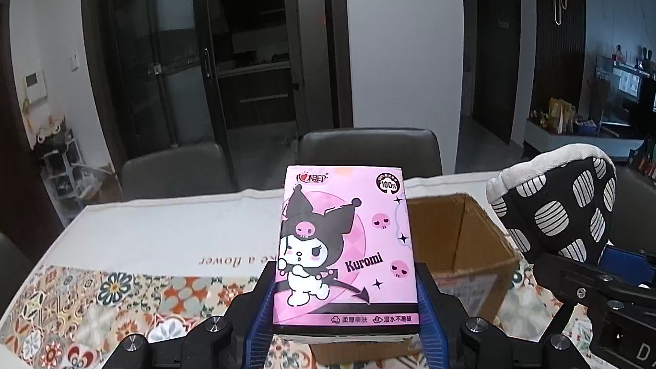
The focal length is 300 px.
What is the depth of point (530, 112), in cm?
223.5
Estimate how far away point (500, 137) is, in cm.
288.0
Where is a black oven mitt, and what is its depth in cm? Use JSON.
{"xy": [553, 202], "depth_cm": 11.6}
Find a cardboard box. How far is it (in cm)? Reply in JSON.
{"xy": [470, 258], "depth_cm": 38.1}
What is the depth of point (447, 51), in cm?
130.0
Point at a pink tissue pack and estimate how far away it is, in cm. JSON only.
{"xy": [345, 279], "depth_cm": 9.4}
